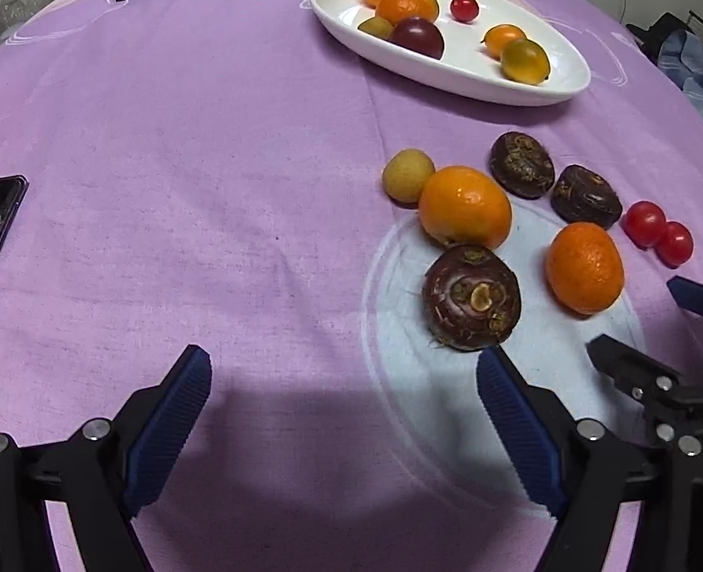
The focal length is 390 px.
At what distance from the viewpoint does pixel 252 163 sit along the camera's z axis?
0.619 feet

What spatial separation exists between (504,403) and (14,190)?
256 mm

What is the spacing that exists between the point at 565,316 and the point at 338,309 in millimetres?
111

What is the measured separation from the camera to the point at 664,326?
0.570 feet

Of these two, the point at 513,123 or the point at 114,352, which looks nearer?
the point at 114,352

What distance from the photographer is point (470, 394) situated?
5.75 inches

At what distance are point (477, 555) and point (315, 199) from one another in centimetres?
17.2

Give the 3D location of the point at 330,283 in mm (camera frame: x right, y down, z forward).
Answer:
(-9, -1, 164)

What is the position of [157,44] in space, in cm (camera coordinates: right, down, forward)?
(-15.7, -19.1, 23.9)

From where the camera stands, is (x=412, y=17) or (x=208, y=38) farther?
(x=208, y=38)

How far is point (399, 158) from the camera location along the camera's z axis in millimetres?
180

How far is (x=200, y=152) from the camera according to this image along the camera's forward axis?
0.19 metres

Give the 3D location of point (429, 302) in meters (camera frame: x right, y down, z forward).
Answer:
(0.030, 0.007, 0.148)

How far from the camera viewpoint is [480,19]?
1.083 ft

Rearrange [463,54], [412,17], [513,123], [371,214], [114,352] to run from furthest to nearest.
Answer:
[463,54] > [513,123] > [412,17] > [371,214] > [114,352]

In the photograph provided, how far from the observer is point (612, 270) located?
0.490ft

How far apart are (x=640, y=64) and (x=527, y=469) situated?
584 millimetres

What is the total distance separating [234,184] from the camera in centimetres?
18.1

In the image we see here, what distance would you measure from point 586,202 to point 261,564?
9.04 inches

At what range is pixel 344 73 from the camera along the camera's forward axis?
0.24 m

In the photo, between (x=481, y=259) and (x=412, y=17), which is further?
(x=412, y=17)

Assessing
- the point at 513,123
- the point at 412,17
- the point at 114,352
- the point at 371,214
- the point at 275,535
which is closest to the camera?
the point at 275,535

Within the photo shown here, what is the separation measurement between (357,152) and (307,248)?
0.223 feet
